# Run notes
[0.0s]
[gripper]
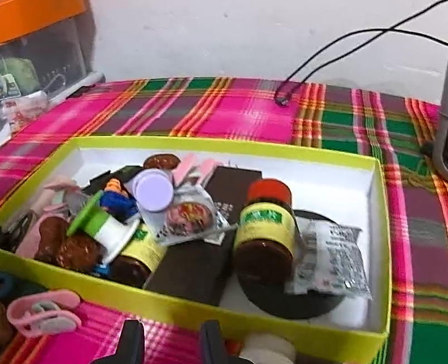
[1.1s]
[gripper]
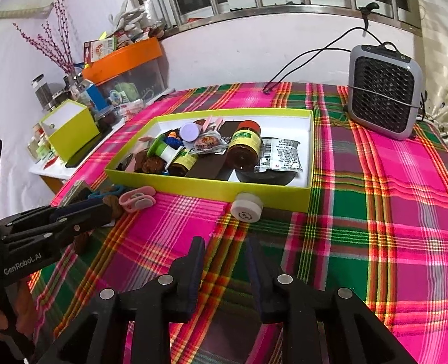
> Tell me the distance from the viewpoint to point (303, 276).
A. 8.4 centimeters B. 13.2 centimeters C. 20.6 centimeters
B
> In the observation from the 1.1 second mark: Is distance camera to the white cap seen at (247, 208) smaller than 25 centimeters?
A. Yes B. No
A
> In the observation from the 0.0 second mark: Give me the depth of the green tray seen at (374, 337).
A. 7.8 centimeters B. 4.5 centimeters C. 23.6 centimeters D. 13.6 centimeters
D
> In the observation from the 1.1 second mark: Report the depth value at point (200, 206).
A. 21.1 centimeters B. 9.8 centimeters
A
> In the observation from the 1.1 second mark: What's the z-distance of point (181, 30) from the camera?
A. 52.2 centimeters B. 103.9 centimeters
A
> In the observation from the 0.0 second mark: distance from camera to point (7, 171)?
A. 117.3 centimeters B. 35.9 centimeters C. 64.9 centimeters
B
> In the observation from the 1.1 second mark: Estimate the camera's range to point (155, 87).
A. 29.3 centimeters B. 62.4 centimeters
B
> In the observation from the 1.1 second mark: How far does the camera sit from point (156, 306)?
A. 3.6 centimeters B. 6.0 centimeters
B
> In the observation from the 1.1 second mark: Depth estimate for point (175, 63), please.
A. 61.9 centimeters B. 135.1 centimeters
A
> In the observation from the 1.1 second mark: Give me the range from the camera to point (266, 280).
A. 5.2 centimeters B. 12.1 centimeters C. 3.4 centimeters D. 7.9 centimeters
D
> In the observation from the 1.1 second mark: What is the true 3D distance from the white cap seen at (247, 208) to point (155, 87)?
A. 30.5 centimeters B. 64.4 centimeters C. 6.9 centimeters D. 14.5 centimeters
B
